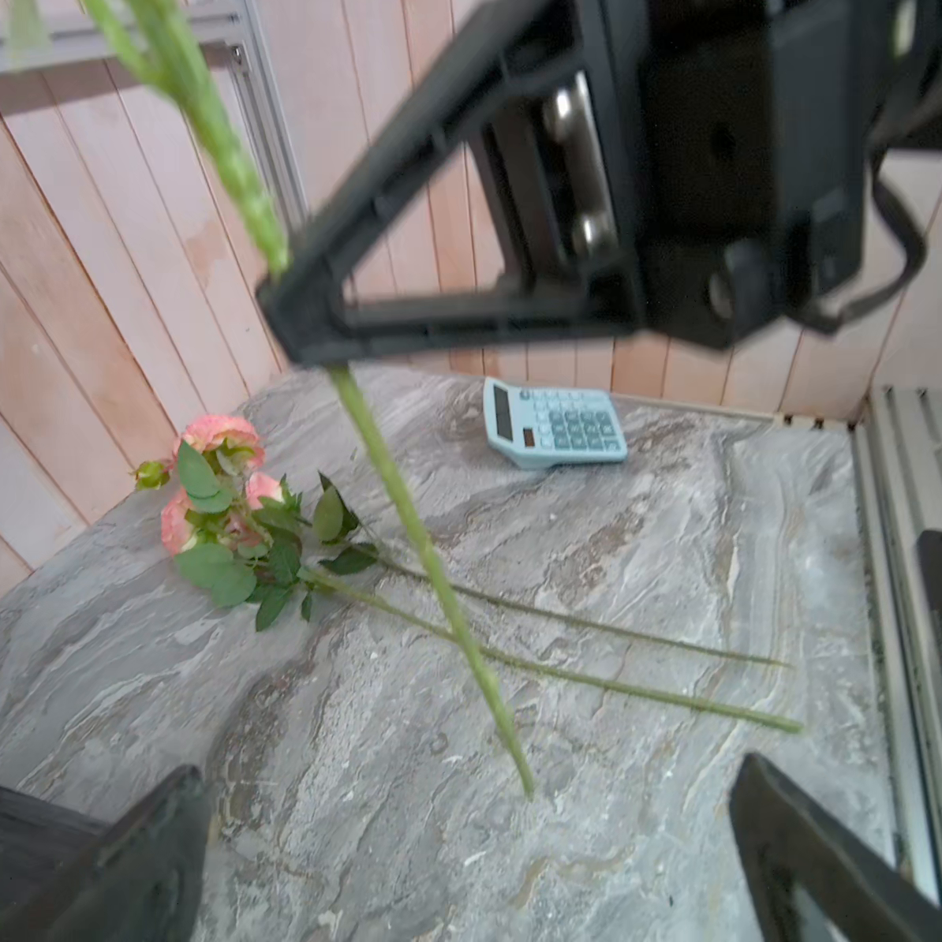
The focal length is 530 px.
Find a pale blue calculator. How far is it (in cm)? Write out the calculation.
Pixel: (548, 427)
Opposite edges: (485, 420), (623, 436)
Size in the image = √((623 − 485)² + (436 − 420)²) = 139 px
Real size ≈ 14.3 cm
Depth = focal length × real size / size in the image = 530 × 14.3 / 139 = 54.5 cm
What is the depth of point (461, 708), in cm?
36.8
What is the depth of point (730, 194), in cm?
9.8
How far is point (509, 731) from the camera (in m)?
0.321
